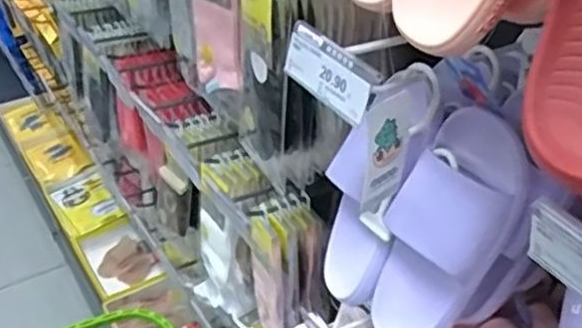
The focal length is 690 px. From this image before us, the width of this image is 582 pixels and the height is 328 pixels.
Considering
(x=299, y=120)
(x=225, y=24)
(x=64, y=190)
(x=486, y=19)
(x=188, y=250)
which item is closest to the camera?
(x=486, y=19)

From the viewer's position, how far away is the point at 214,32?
2.778 feet

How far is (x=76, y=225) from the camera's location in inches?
79.91

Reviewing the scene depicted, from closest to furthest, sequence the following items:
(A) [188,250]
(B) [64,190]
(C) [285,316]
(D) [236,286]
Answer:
(C) [285,316], (D) [236,286], (A) [188,250], (B) [64,190]

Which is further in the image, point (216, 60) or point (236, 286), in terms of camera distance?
point (236, 286)

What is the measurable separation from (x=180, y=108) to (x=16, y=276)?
129.0cm

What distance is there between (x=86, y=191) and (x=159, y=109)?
3.826ft

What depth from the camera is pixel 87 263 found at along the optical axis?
2.000 meters

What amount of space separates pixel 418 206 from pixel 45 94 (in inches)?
70.29

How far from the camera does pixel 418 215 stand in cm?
59.9

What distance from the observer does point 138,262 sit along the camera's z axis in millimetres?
1924

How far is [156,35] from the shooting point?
107.3 cm

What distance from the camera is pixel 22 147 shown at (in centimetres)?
251.1

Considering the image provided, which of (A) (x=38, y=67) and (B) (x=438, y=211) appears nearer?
(B) (x=438, y=211)

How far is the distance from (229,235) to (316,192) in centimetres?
17.1

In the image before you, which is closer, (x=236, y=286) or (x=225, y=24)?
(x=225, y=24)

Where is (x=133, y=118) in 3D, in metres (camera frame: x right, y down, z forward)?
(-0.282, -0.082, 1.254)

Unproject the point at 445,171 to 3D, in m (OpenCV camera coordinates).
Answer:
(0.133, 0.007, 0.585)

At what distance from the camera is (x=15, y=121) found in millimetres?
2579

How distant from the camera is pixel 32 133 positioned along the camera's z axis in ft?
8.209

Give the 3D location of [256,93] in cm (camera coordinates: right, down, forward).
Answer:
(-3.8, -7.9, 77.1)

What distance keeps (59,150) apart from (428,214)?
6.313ft

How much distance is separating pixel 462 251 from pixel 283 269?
1.202 ft
